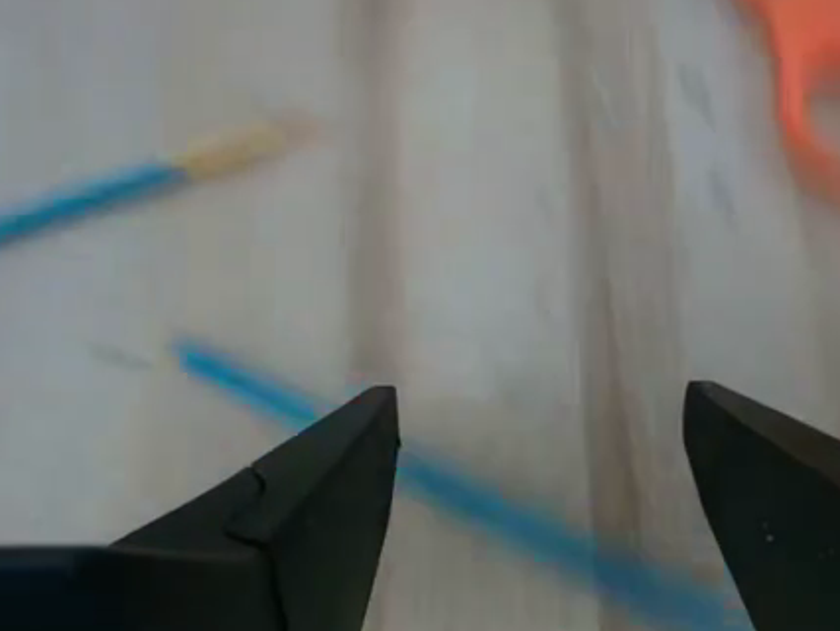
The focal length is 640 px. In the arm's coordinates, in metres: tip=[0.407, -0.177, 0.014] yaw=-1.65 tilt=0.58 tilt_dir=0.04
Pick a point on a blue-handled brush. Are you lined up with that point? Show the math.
Blue-handled brush: at (227, 154)
Going straight down, the gripper lands at: (535, 410)
Offset right in the picture ≈ -0.072 m
Offset up in the picture ≈ 0.060 m
Picture right, in the arm's axes = (cos(yaw), sin(yaw)) = (cos(-1.65), sin(-1.65)) = (-0.079, -0.997)
Picture up, in the arm's axes = (-sin(yaw), cos(yaw)) = (0.997, -0.079)
Move = offset right × picture right + offset up × picture up = -0.072 × (-0.079, -0.997) + 0.060 × (0.997, -0.079) = (0.066, 0.067) m
Target = tip + move = (0.407, -0.177) + (0.066, 0.067) = (0.473, -0.110) m
Length of the move = √(0.066² + 0.067²) = 0.094 m
Lined up (within 0.02 m)? 0.094 ≥ 0.02, so no
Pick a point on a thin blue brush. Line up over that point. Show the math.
Thin blue brush: at (679, 604)
Going straight down, the gripper lands at: (535, 410)
Offset right in the picture ≈ 0.026 m
Offset up in the picture ≈ -0.037 m
Picture right, in the arm's axes = (cos(yaw), sin(yaw)) = (cos(-1.65), sin(-1.65)) = (-0.079, -0.997)
Picture up, in the arm's axes = (-sin(yaw), cos(yaw)) = (0.997, -0.079)
Move = offset right × picture right + offset up × picture up = 0.026 × (-0.079, -0.997) + (-0.037) × (0.997, -0.079) = (-0.039, -0.023) m
Target = tip + move = (0.407, -0.177) + (-0.039, -0.023) = (0.368, -0.200) m
Length of the move = √((-0.039)² + (-0.023)²) = 0.045 m
Lined up before the move (within 0.02 m)? 0.045 ≥ 0.02, so no
